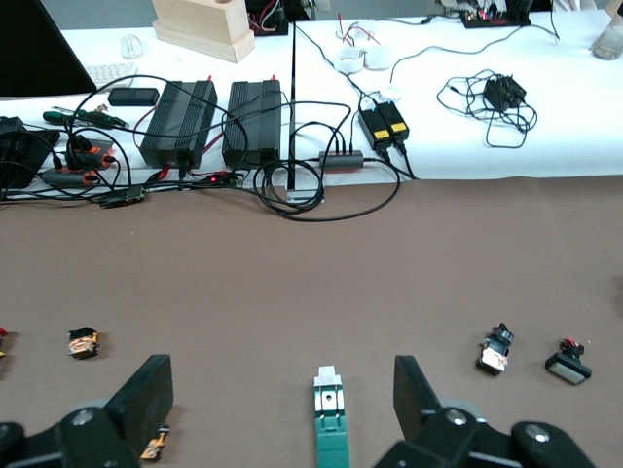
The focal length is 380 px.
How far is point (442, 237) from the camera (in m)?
0.718
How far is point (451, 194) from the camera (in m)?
0.773
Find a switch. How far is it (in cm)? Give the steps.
Location: (330, 420)
Endpoints: (315, 418), (345, 416)
Size in pixels = sqrt((345 - 315)**2 + (418 - 416)**2) = 30 px
True size ~ 4.2 cm
Distance from the camera = focal length * true size / size in pixels = 380 * 4.2 / 30 = 53.2 cm
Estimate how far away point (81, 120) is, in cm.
91.7
